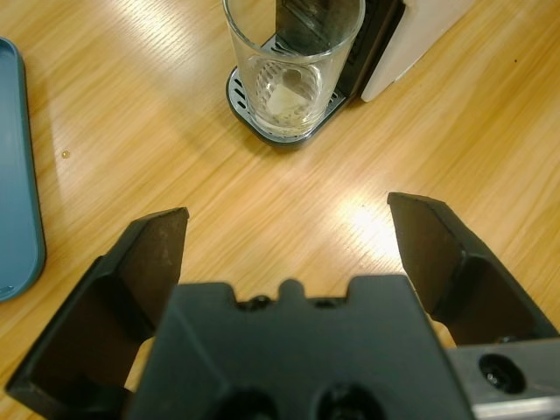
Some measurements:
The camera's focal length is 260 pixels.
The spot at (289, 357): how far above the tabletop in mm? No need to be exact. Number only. 173
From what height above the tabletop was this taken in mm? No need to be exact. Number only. 220
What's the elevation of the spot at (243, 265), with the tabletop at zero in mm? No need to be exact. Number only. 0
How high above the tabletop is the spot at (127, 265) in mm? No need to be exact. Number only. 138
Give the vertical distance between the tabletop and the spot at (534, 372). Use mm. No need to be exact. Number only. 174
